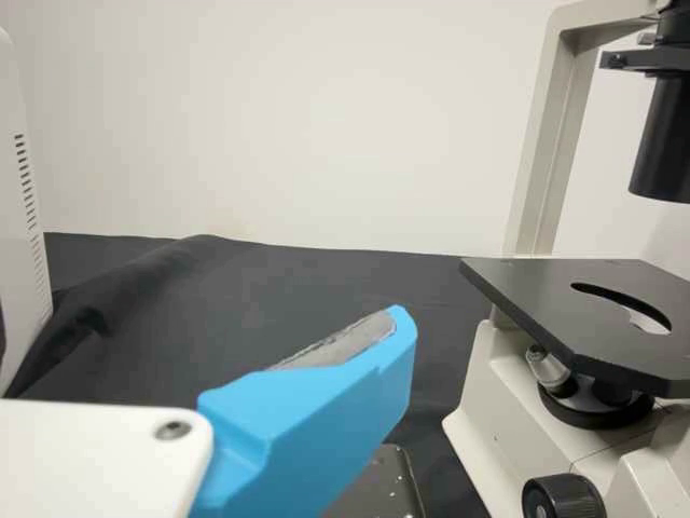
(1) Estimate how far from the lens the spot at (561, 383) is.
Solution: around 34.0 cm
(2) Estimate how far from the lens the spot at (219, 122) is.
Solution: around 106.1 cm
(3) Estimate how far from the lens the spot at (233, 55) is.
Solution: around 101.5 cm
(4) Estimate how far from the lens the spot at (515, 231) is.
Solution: around 45.9 cm
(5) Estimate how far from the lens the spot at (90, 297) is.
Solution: around 63.4 cm
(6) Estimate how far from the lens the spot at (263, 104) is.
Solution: around 104.6 cm
